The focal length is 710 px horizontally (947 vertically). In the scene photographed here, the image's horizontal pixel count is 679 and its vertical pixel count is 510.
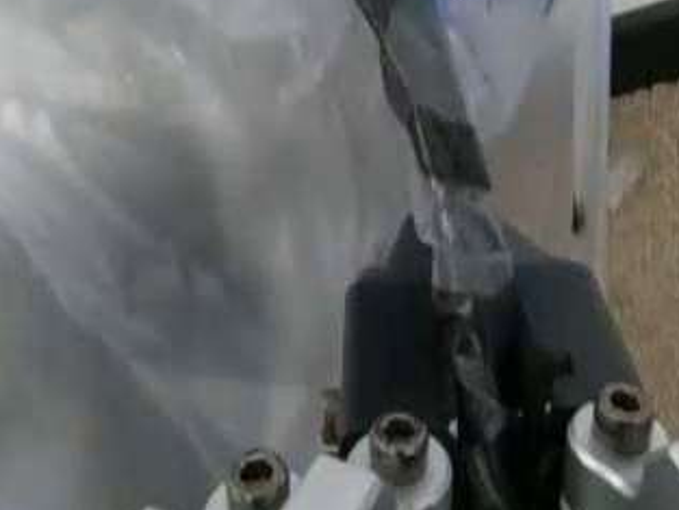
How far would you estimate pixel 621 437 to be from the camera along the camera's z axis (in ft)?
0.282

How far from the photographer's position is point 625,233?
437mm

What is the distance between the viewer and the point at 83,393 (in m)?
0.187

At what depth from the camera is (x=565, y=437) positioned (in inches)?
3.62

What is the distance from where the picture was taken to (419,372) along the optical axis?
9.9cm
